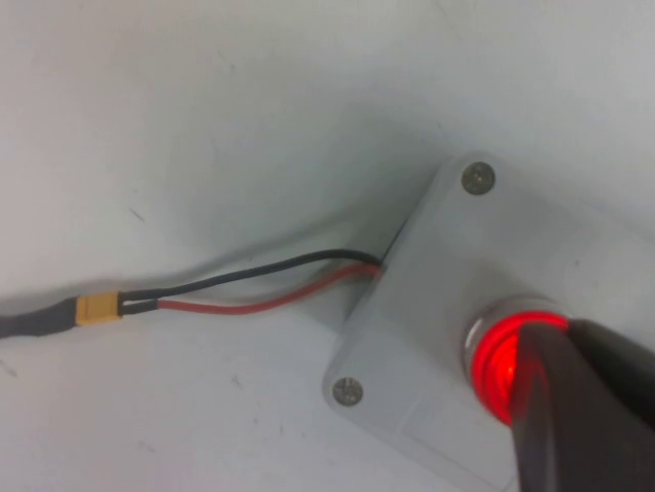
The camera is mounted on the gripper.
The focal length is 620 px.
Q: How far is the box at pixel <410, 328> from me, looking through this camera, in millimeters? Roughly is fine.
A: Estimated at 148 mm.
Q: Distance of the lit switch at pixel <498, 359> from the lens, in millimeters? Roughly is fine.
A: Maybe 130 mm.
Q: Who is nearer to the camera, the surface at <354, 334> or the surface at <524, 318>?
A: Closer: the surface at <524, 318>
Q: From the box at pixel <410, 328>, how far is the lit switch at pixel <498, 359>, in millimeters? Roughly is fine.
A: Roughly 24 mm.
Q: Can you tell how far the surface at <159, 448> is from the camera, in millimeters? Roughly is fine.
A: Looks like 234 mm.
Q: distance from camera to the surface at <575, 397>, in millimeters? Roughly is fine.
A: About 74 mm from the camera.
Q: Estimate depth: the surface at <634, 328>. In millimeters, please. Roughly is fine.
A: Roughly 140 mm from the viewpoint.
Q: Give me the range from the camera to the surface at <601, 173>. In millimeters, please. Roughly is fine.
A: Approximately 209 mm.
